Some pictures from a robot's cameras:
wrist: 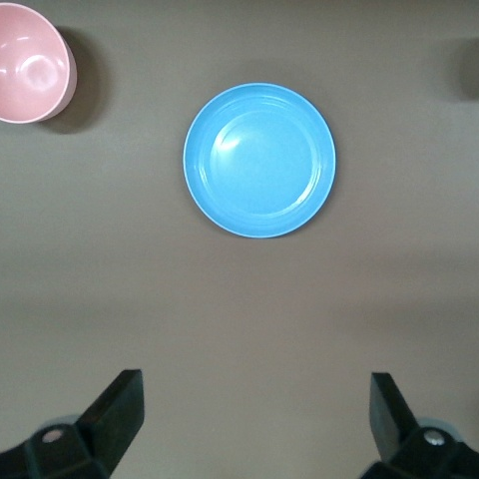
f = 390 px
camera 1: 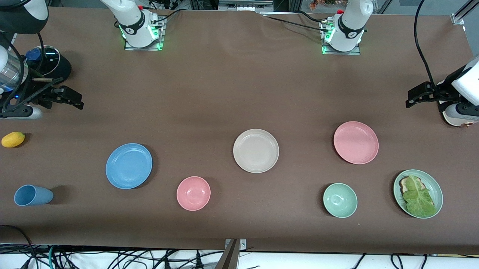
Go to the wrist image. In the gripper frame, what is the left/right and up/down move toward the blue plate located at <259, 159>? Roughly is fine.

left 1 inch, up 5 inches

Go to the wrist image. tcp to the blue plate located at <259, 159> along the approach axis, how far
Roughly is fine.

15 inches

